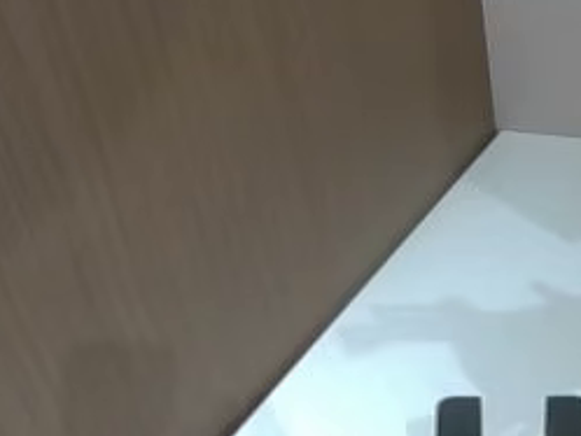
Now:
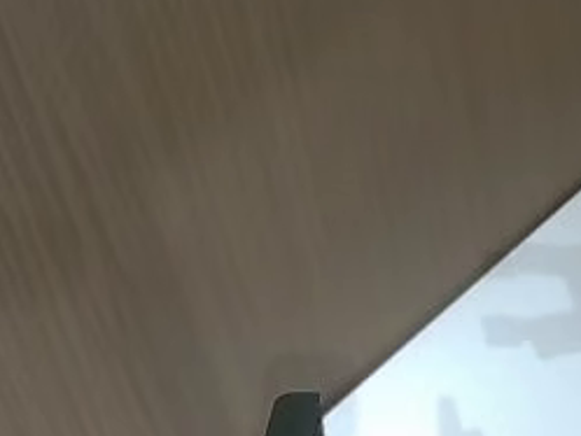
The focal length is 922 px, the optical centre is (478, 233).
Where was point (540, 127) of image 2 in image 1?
[374, 168]
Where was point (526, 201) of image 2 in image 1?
[365, 246]
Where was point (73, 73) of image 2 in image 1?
out of view
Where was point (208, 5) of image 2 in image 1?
out of view
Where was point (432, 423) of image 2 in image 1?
out of view
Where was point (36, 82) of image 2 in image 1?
out of view
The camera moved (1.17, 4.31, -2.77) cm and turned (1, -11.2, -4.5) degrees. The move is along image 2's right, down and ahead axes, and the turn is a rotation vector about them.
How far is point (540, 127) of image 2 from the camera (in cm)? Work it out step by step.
Match in image 1: (374, 168)
Lens distortion: small
Corrected for the turn = (374, 168) rotated by (-1, 11.2, 4.5) degrees = (559, 183)
Parallax in y = 183 - 127 = 56 px
Pixels from centre = 183 - 233 = -50 px
Depth = (focal length × move down - pixels from centre × move ahead) / parallax = (922 × 4.31 - (-50) × (-2.77)) / 56 = (3973.82 - 138.5) / 56 = 3835.32 / 56 = 68.5 cm
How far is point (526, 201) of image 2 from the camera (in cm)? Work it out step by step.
Match in image 1: (365, 246)
Lens distortion: small
Corrected for the turn = (365, 246) rotated by (-1, 11.2, 4.5) degrees = (544, 260)
Parallax in y = 260 - 201 = 59 px
Pixels from centre = 260 - 233 = 27 px
Depth = (focal length × move down - pixels from centre × move ahead) / parallax = (922 × 4.31 - 27 × (-2.77)) / 59 = (3973.82 - (-74.79)) / 59 = 4048.61 / 59 = 68.6 cm
